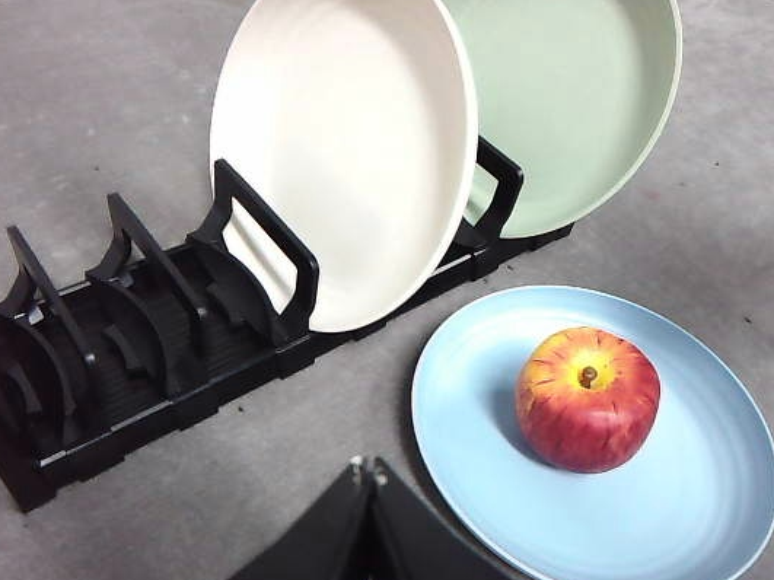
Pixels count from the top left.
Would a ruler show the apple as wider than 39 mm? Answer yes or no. Yes
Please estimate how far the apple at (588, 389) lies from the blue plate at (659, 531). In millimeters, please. 88
